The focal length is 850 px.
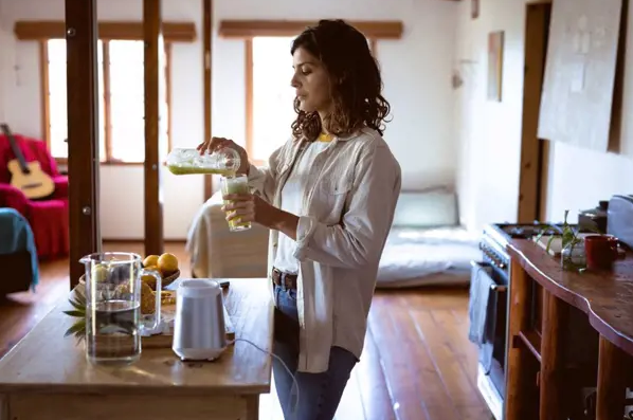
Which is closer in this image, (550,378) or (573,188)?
(550,378)

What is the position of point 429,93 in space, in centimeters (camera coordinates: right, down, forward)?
(108, -112, 820)

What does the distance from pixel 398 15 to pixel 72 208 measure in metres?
5.82

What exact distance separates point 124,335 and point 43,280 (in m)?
4.87

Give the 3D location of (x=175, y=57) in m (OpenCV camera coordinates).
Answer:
(-1.33, -1.44, 8.04)

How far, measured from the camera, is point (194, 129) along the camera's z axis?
8.10 m

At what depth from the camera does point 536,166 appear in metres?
5.44

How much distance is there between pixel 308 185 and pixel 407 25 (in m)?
6.25

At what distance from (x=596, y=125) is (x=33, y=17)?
5897mm

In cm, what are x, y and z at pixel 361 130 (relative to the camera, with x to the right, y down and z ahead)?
(11, -20, 212)

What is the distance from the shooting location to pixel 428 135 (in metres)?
8.26

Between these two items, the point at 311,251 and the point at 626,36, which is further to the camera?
the point at 626,36

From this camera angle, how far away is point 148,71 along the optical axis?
15.8 feet

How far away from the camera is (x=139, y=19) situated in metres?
7.96

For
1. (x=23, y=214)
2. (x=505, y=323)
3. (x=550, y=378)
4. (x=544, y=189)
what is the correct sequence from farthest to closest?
(x=23, y=214) → (x=544, y=189) → (x=505, y=323) → (x=550, y=378)

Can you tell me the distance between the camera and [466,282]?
248 inches

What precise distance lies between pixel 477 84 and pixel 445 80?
4.16ft

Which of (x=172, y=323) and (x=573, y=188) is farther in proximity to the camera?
(x=573, y=188)

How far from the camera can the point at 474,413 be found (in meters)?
3.80

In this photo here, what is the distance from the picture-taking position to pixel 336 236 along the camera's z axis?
1.99 m

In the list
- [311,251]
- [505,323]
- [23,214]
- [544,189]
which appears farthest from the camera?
[23,214]

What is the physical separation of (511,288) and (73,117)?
5.57 feet

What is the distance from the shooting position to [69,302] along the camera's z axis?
2227 mm
